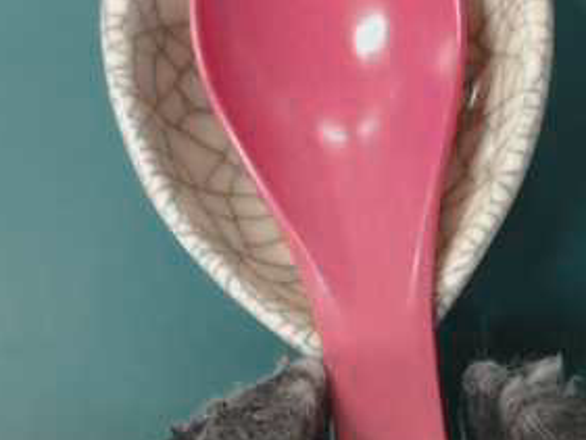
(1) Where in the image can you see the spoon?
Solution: <365, 249>
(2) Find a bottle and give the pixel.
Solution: bottle not found
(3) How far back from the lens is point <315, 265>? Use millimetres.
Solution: 183 millimetres
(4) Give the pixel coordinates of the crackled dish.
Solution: <159, 82>
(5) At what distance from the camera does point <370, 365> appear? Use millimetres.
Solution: 175 millimetres
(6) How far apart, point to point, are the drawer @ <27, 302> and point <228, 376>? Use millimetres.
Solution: no drawer visible
